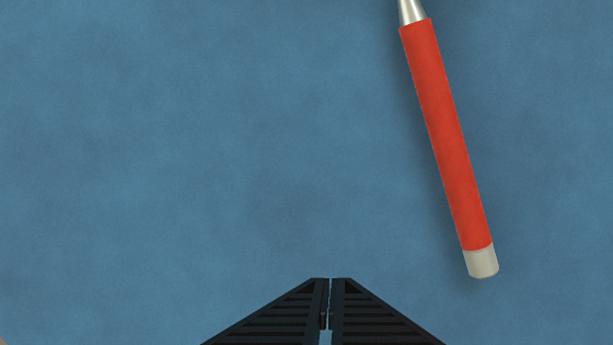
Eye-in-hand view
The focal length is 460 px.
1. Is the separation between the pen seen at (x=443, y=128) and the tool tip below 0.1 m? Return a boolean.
True
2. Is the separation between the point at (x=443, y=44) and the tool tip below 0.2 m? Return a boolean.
True
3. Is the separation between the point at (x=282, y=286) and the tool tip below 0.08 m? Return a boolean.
True
